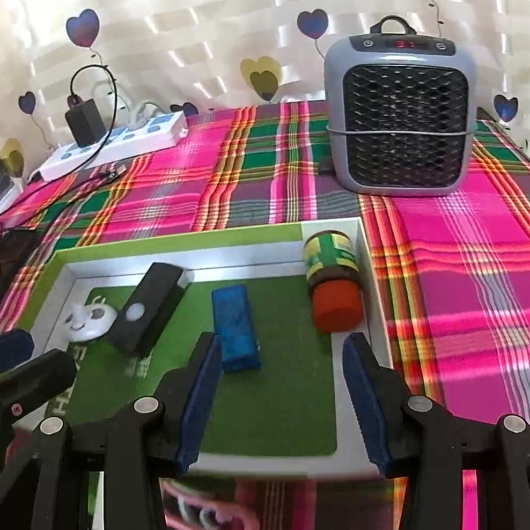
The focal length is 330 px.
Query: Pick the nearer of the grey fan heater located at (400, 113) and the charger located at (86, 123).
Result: Of the grey fan heater located at (400, 113) and the charger located at (86, 123), the shallower in depth is the grey fan heater.
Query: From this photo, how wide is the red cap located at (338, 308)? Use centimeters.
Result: The width of the red cap located at (338, 308) is 2.6 centimeters.
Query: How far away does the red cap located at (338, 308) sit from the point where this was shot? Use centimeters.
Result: From the lens, the red cap located at (338, 308) is about 16.8 centimeters away.
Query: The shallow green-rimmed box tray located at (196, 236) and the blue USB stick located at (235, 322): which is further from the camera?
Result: Of the shallow green-rimmed box tray located at (196, 236) and the blue USB stick located at (235, 322), the one with the larger depth is the shallow green-rimmed box tray.
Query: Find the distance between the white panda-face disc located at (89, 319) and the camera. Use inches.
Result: Looking through the camera, the white panda-face disc located at (89, 319) is about 7.4 inches away.
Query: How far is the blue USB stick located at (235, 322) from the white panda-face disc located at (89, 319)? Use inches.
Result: A straight line from the blue USB stick located at (235, 322) to the white panda-face disc located at (89, 319) would be 4.0 inches long.
